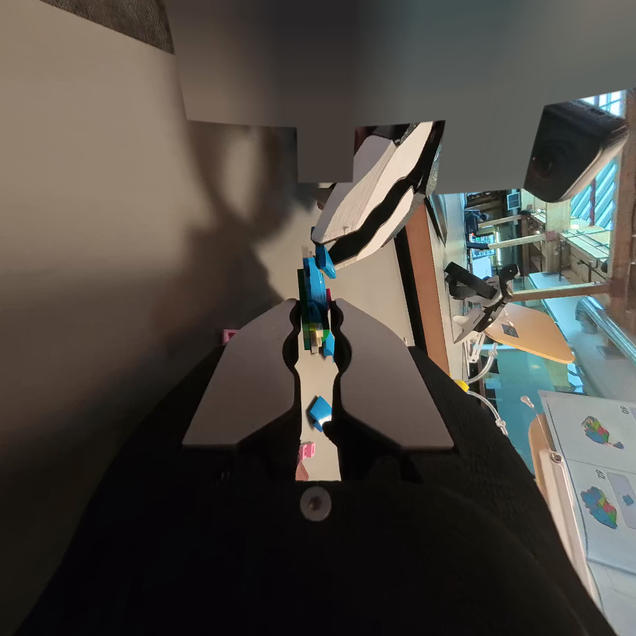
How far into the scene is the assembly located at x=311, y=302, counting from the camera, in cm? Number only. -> 11.8
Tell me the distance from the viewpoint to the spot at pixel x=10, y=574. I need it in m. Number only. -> 0.066
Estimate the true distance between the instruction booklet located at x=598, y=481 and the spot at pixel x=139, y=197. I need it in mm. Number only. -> 504
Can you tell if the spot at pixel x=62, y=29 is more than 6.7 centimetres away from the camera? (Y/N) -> Y.
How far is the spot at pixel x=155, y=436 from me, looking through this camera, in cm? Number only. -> 6.6
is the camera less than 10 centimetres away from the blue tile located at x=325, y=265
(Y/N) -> N.
